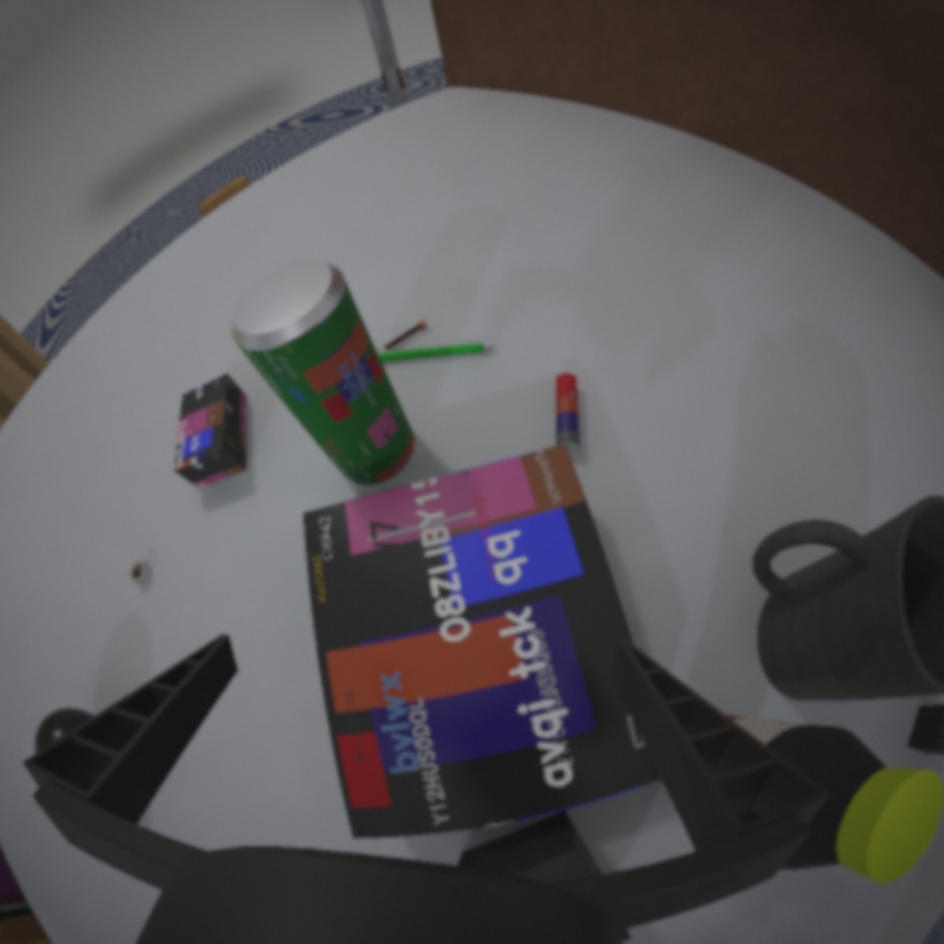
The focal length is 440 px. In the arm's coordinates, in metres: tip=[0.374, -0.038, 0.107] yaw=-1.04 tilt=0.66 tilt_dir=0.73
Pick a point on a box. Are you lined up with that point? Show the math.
Box: at (471, 649)
Spot straight below the gripper: (455, 669)
Error right in the picture ≈ 0.007 m
Error up in the picture ≈ 0.008 m
Picture right, in the arm's axes = (cos(yaw), sin(yaw)) = (cos(-1.04), sin(-1.04)) = (0.506, -0.862)
Picture up, in the arm's axes = (-sin(yaw), cos(yaw)) = (0.862, 0.506)
Move = error right × picture right + error up × picture up = 0.007 × (0.506, -0.862) + 0.008 × (0.862, 0.506) = (0.010, -0.002) m
New position = tip + move = (0.374, -0.038) + (0.010, -0.002) = (0.384, -0.040) m
Length of the move = √(0.010² + (-0.002)²) = 0.010 m
Lined up (within 0.02 m)? 0.010 < 0.02, so yes
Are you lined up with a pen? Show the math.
Pen: at (435, 353)
Spot straight below the gripper: (455, 669)
Error right in the picture ≈ -0.020 m
Error up in the picture ≈ 0.205 m
Picture right, in the arm's axes = (cos(yaw), sin(yaw)) = (cos(-1.04), sin(-1.04)) = (0.506, -0.862)
Picture up, in the arm's axes = (-sin(yaw), cos(yaw)) = (0.862, 0.506)
Move = error right × picture right + error up × picture up = -0.020 × (0.506, -0.862) + 0.205 × (0.862, 0.506) = (0.167, 0.121) m
New position = tip + move = (0.374, -0.038) + (0.167, 0.121) = (0.541, 0.083) m
Length of the move = √(0.167² + 0.121²) = 0.206 m
Lined up (within 0.02 m)? 0.206 ≥ 0.02, so no
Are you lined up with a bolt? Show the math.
Bolt: at (408, 333)
Spot straight below the gripper: (455, 669)
Error right in the picture ≈ -0.041 m
Error up in the picture ≈ 0.229 m
Picture right, in the arm's axes = (cos(yaw), sin(yaw)) = (cos(-1.04), sin(-1.04)) = (0.506, -0.862)
Picture up, in the arm's axes = (-sin(yaw), cos(yaw)) = (0.862, 0.506)
Move = error right × picture right + error up × picture up = -0.041 × (0.506, -0.862) + 0.229 × (0.862, 0.506) = (0.177, 0.151) m
New position = tip + move = (0.374, -0.038) + (0.177, 0.151) = (0.551, 0.113) m
Length of the move = √(0.177² + 0.151²) = 0.233 m
Lined up (within 0.02 m)? 0.233 ≥ 0.02, so no
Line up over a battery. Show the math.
Battery: at (567, 412)
Spot straight below the gripper: (455, 669)
Error right in the picture ≈ 0.062 m
Error up in the picture ≈ 0.142 m
Picture right, in the arm's axes = (cos(yaw), sin(yaw)) = (cos(-1.04), sin(-1.04)) = (0.506, -0.862)
Picture up, in the arm's axes = (-sin(yaw), cos(yaw)) = (0.862, 0.506)
Move = error right × picture right + error up × picture up = 0.062 × (0.506, -0.862) + 0.142 × (0.862, 0.506) = (0.154, 0.018) m
New position = tip + move = (0.374, -0.038) + (0.154, 0.018) = (0.528, -0.020) m
Length of the move = √(0.154² + 0.018²) = 0.155 m
Already lined up (within 0.02 m)? 0.155 ≥ 0.02, so no
